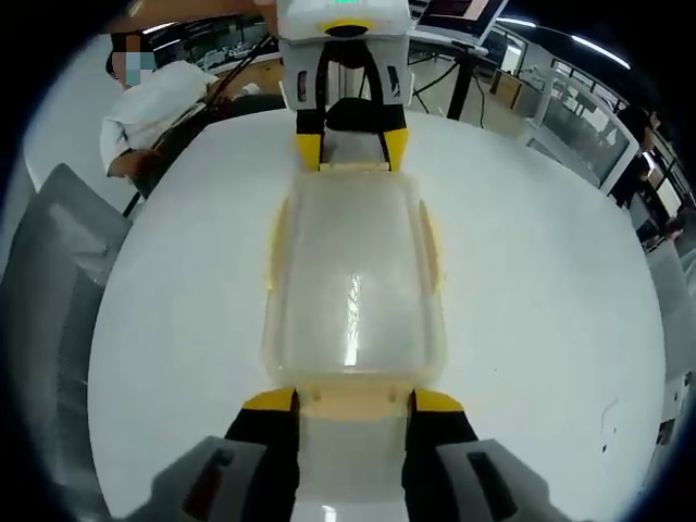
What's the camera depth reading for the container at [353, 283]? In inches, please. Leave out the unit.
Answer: 6.2
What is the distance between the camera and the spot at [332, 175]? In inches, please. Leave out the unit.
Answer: 7.7
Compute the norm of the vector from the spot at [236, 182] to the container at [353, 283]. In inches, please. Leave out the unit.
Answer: 6.7
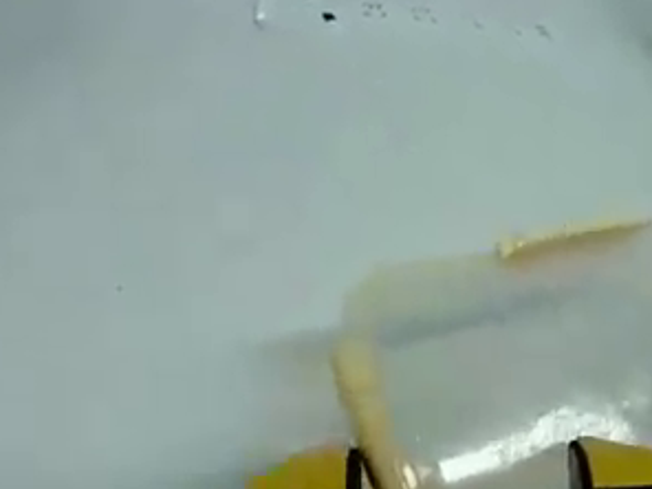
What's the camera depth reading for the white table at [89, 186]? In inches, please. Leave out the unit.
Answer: 8.7
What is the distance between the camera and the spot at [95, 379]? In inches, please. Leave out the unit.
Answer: 6.9
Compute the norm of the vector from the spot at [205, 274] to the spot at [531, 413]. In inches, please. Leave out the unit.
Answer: 6.3
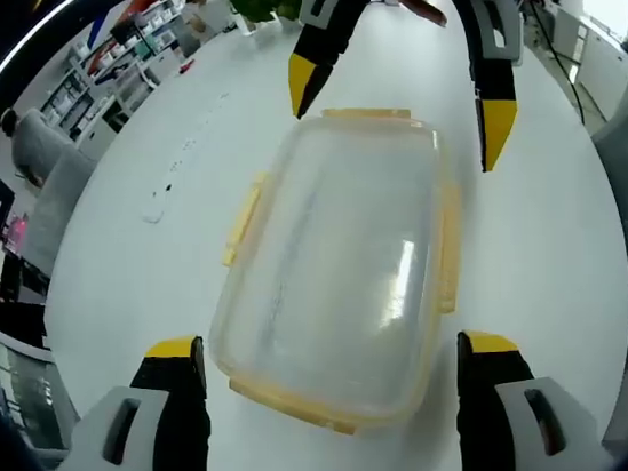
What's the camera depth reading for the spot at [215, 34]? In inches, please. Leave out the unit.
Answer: 33.8
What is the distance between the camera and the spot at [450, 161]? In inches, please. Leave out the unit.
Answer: 7.6
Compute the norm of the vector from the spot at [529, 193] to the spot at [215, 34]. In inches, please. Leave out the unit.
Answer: 56.0
